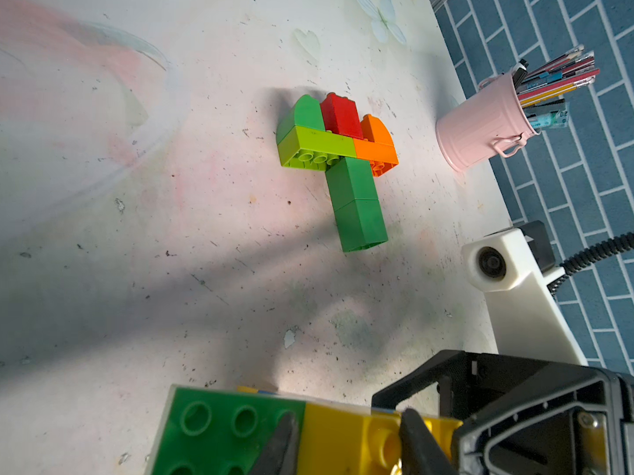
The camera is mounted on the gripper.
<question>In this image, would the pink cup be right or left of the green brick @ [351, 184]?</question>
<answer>right</answer>
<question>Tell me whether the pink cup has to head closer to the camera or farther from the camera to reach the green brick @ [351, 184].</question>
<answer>closer</answer>
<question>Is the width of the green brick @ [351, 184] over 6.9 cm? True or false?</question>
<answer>false</answer>
